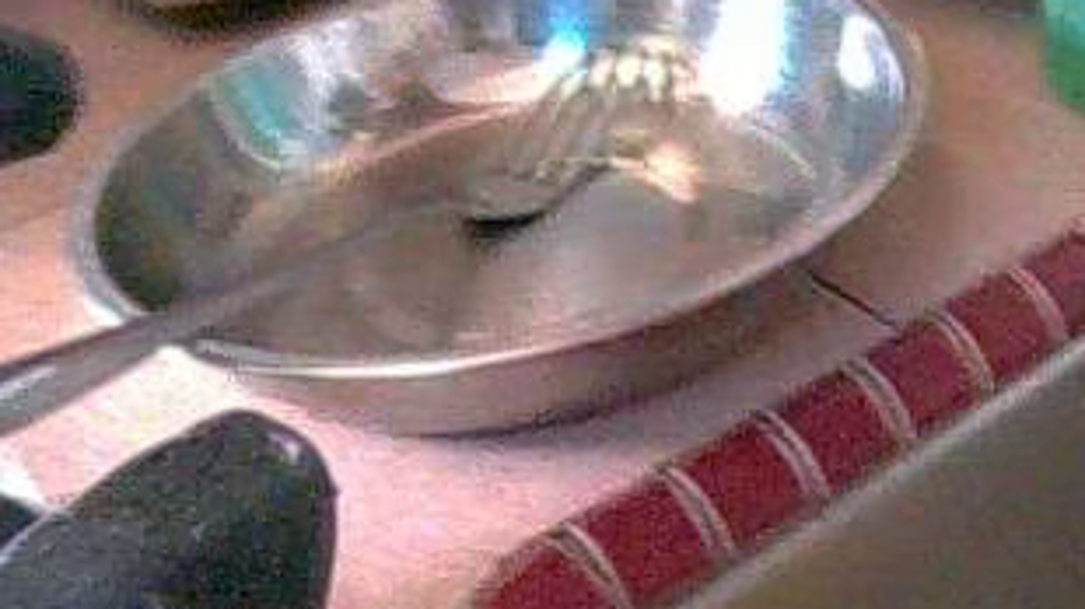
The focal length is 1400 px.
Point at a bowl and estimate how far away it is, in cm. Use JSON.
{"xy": [204, 190], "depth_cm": 29.0}
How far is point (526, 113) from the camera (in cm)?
31.8
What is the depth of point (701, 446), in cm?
23.3
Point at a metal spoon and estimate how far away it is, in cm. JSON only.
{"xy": [554, 148], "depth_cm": 31.1}
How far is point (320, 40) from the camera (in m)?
0.319
